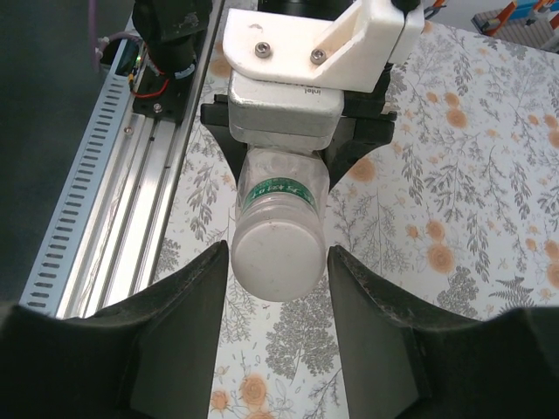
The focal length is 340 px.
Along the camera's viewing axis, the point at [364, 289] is 9 centimetres out.
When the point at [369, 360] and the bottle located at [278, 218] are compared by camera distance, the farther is the bottle located at [278, 218].
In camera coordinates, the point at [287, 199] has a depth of 16 centimetres.
